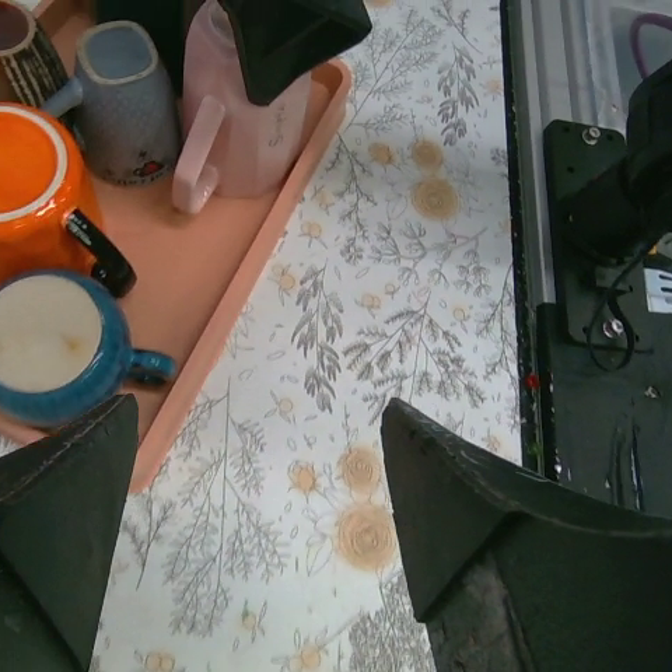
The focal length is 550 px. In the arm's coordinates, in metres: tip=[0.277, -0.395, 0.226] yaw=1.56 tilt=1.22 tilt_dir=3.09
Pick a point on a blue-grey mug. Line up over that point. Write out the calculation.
Blue-grey mug: at (119, 94)
Spot straight below the gripper: (220, 485)
Offset right in the picture ≈ -0.069 m
Offset up in the picture ≈ 0.201 m
Picture right, in the arm's axes = (cos(yaw), sin(yaw)) = (cos(1.56), sin(1.56)) = (0.011, 1.000)
Picture up, in the arm's axes = (-sin(yaw), cos(yaw)) = (-1.000, 0.011)
Move = offset right × picture right + offset up × picture up = -0.069 × (0.011, 1.000) + 0.201 × (-1.000, 0.011) = (-0.202, -0.067) m
New position = tip + move = (0.277, -0.395) + (-0.202, -0.067) = (0.075, -0.462) m
Distance to move = √((-0.202)² + (-0.067)²) = 0.213 m
Already lined up (within 0.02 m)? 0.213 ≥ 0.02, so no
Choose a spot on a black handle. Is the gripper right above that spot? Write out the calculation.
Black handle: at (111, 272)
Spot straight below the gripper: (220, 485)
Offset right in the picture ≈ -0.070 m
Offset up in the picture ≈ 0.111 m
Picture right, in the arm's axes = (cos(yaw), sin(yaw)) = (cos(1.56), sin(1.56)) = (0.011, 1.000)
Picture up, in the arm's axes = (-sin(yaw), cos(yaw)) = (-1.000, 0.011)
Move = offset right × picture right + offset up × picture up = -0.070 × (0.011, 1.000) + 0.111 × (-1.000, 0.011) = (-0.112, -0.069) m
New position = tip + move = (0.277, -0.395) + (-0.112, -0.069) = (0.165, -0.464) m
Distance to move = √((-0.112)² + (-0.069)²) = 0.132 m
Lined up (within 0.02 m)? 0.132 ≥ 0.02, so no
